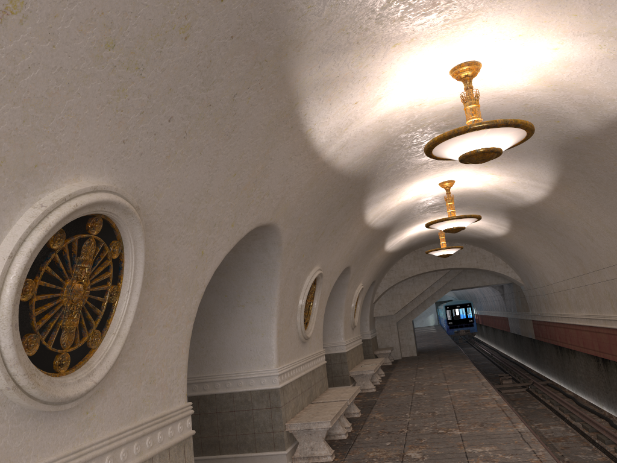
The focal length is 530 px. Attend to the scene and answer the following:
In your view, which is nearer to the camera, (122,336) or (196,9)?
(196,9)

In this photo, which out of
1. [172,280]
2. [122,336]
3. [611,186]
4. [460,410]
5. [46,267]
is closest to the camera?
[46,267]

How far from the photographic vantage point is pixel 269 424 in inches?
273

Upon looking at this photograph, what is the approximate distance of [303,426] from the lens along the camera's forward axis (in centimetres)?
692

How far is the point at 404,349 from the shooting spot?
21194mm

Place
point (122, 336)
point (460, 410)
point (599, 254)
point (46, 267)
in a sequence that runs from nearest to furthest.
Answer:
point (46, 267), point (122, 336), point (460, 410), point (599, 254)

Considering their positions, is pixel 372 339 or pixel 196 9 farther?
pixel 372 339

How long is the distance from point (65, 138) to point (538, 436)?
1015 centimetres

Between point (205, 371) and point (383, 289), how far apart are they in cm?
1272

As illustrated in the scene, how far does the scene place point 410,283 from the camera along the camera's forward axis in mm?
19967

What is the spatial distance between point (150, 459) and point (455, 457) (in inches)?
159

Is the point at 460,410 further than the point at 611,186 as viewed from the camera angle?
Yes

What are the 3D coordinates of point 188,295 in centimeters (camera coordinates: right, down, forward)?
(-98, 52, 436)

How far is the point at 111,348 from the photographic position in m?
3.23

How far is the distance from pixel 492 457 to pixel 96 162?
554 cm

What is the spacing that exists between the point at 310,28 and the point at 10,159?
6.96ft

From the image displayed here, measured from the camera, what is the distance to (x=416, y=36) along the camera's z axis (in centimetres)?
437

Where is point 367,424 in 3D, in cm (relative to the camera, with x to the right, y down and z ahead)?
(98, 321, 890)

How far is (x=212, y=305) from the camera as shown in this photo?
23.5ft

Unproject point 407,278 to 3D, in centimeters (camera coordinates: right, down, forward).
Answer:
(353, 167, 1914)

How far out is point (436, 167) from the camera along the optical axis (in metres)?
8.66

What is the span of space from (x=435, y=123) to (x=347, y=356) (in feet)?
25.1

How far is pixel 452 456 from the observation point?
642cm
